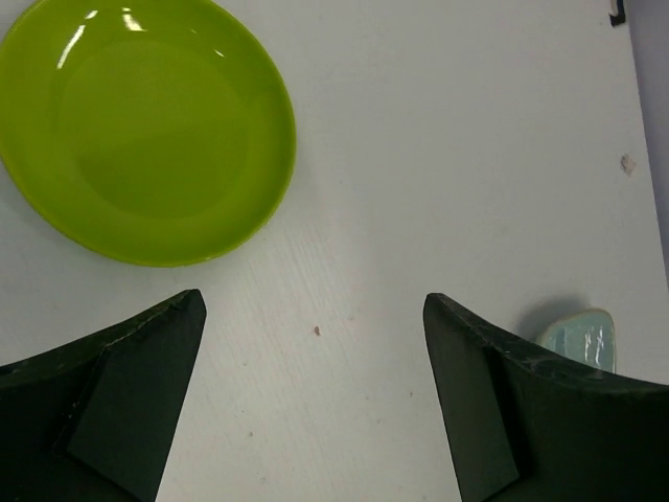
1. For this image, determine the depth of the lime green plate @ column 147, row 126. Roughly is fine. Reply in plain English.
The distance from the camera to the lime green plate @ column 147, row 126 is 224 millimeters.
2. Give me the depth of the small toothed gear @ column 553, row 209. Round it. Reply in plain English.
I can't tell, because I don't see any small toothed gear.
3. Depth estimate for the point at column 18, row 189, please. Roughly is fine. Reply in plain English.
The point at column 18, row 189 appears at a camera distance of 200 millimeters.
4. How much distance lies between the point at column 131, row 487 and the point at column 629, row 443, point to point? Roughly is fine. Reply in plain English.
Measured point to point, the point at column 131, row 487 and the point at column 629, row 443 are 103 millimeters apart.
